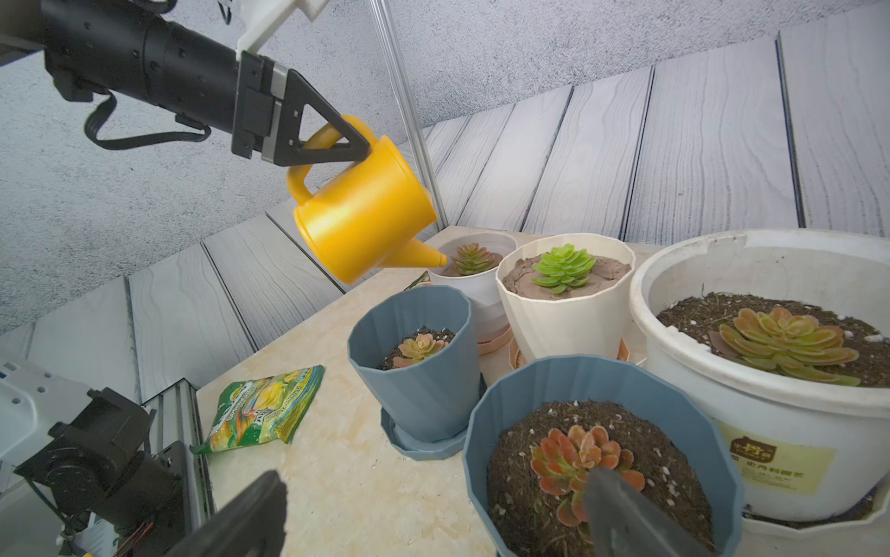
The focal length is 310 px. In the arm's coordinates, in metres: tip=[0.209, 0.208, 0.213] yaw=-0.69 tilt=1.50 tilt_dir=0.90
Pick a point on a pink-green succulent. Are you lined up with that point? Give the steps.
Pink-green succulent: at (474, 258)
Spot straight below the gripper: below the image
Offset right in the image ≈ 0.020 m
Offset up in the image ≈ 0.326 m
Image right, in the arm's axes = (cos(yaw), sin(yaw)) = (cos(-0.69), sin(-0.69)) = (0.771, -0.637)
Image up, in the arm's axes = (-sin(yaw), cos(yaw)) = (0.637, 0.771)
Move = offset right × image right + offset up × image up = 0.020 × (0.771, -0.637) + 0.326 × (0.637, 0.771) = (0.223, 0.239) m
Goal = tip + move = (0.209, 0.208) + (0.223, 0.239) = (0.432, 0.447) m
Length of the move = √(0.223² + 0.239²) = 0.327 m
Lined up (within 0.02 m)? 0.327 ≥ 0.02, so no
